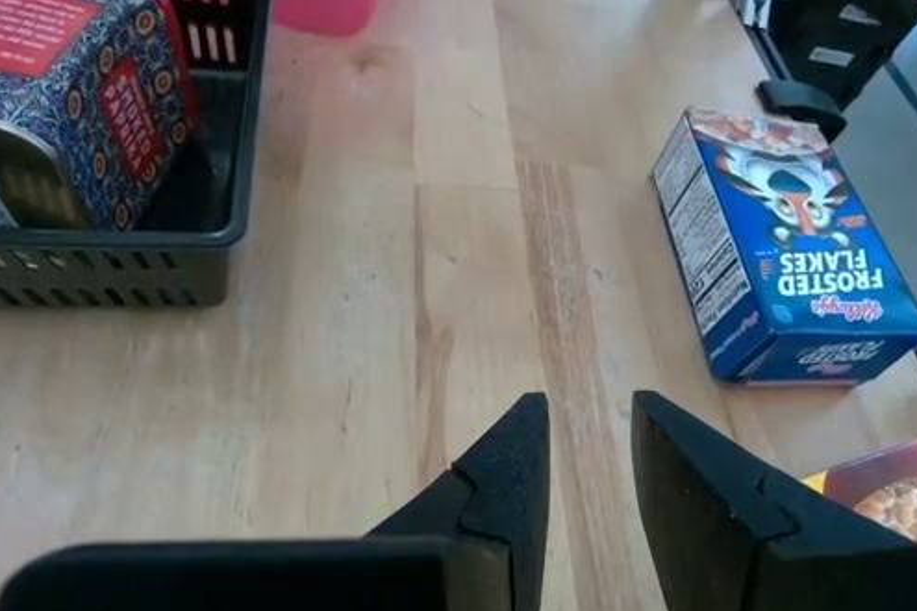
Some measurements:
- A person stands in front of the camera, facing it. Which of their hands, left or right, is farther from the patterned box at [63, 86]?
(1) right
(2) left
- 2
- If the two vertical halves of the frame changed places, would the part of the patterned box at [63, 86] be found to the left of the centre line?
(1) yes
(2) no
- 2
